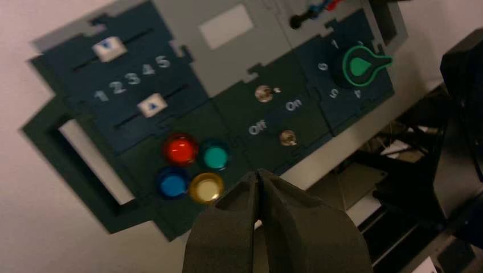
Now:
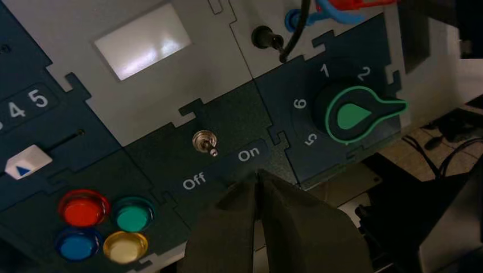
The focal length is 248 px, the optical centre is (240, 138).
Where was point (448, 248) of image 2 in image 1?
[458, 188]
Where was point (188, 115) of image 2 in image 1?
[253, 74]
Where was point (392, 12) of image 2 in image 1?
[368, 8]
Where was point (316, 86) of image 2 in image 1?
[331, 54]
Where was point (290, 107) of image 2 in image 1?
[317, 69]
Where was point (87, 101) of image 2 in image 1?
[190, 64]
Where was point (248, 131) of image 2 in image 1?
[292, 86]
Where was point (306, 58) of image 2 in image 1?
[322, 36]
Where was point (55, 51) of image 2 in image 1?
[176, 31]
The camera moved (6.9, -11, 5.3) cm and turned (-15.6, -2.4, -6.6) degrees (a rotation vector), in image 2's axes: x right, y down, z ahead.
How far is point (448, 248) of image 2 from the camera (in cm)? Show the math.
In image 1: (458, 188)
Lens distortion: small
Corrected for the turn = (458, 188) rotated by (15.6, 2.4, 6.6) degrees = (466, 146)
Parallax in y = 146 - 248 = -102 px
Pixels from centre = 146 - 138 = 8 px
Depth = (focal length * move down - pixels from centre * move ahead) / parallax = (248 * (-11) - 8 * 5.3) / (-102) = (-2728 - 42.4) / (-102) = -2770.4 / (-102) = 27.2 cm
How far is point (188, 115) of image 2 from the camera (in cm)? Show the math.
In image 1: (253, 74)
Lens distortion: small
Corrected for the turn = (253, 74) rotated by (15.6, 2.4, 6.6) degrees = (278, -3)
Parallax in y = -3 - 115 = -118 px
Pixels from centre = -3 - 138 = -141 px
Depth = (focal length * move down - pixels from centre * move ahead) / parallax = (248 * (-11) - (-141) * 5.3) / (-118) = (-2728 - (-747.3)) / (-118) = -1980.7 / (-118) = 16.8 cm
